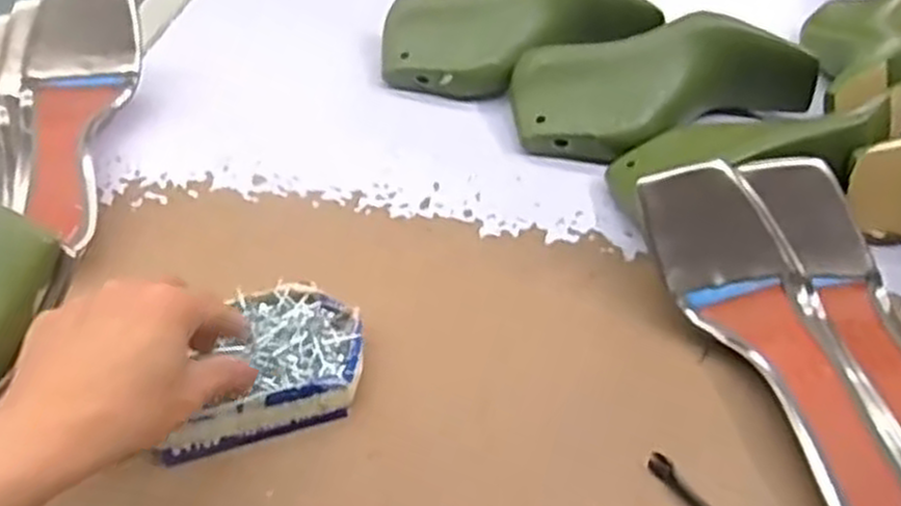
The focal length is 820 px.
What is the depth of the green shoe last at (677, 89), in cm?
63.5
